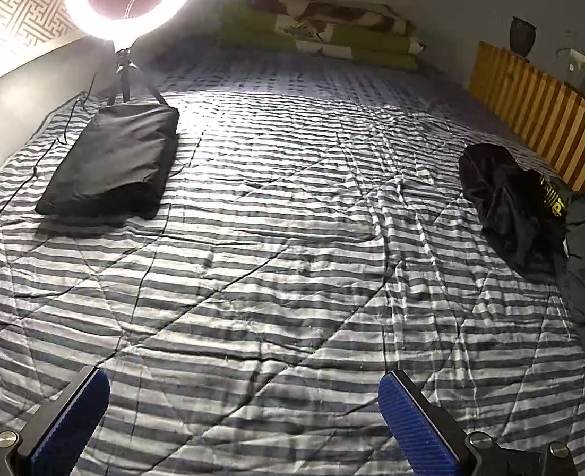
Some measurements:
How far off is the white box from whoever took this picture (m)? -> Can't see any white box
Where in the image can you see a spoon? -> Spoon not visible
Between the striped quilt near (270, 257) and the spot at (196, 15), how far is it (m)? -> 1.479 metres
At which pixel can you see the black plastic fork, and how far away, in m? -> Not in view
